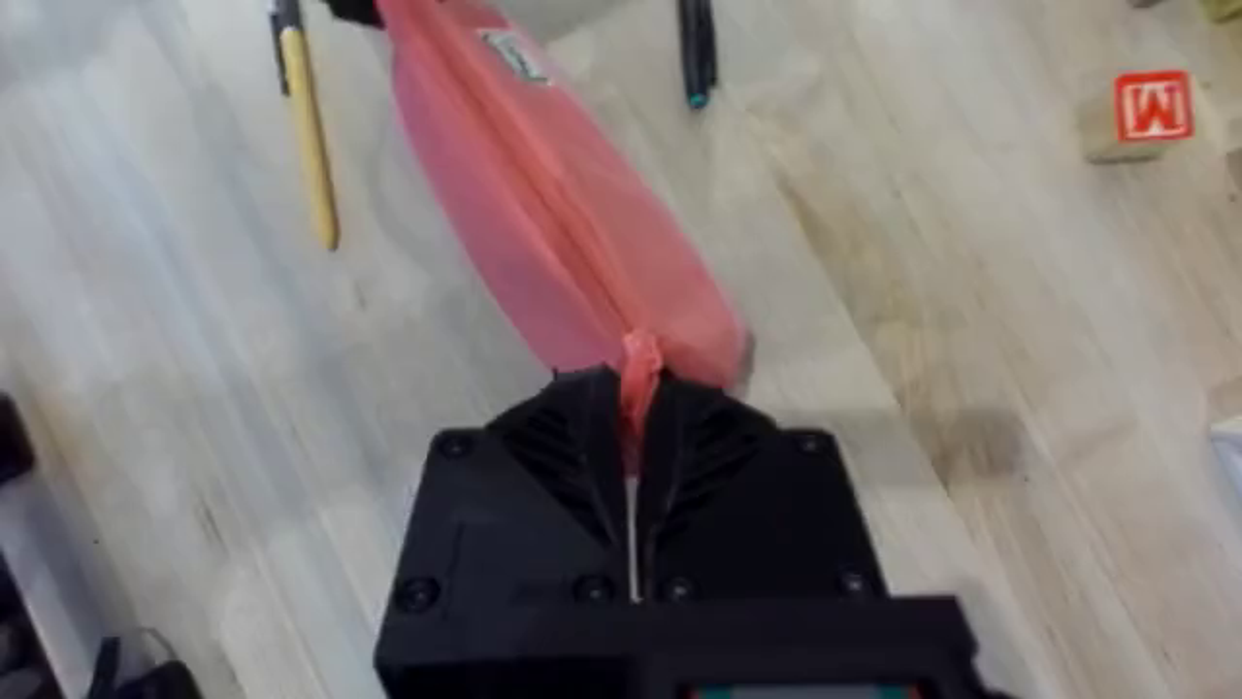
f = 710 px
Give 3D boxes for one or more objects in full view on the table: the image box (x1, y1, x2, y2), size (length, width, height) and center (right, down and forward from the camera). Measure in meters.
1. wooden letter block: [1077, 70, 1193, 163], [0.034, 0.034, 0.030], [0.225, -0.100, 0.311] m

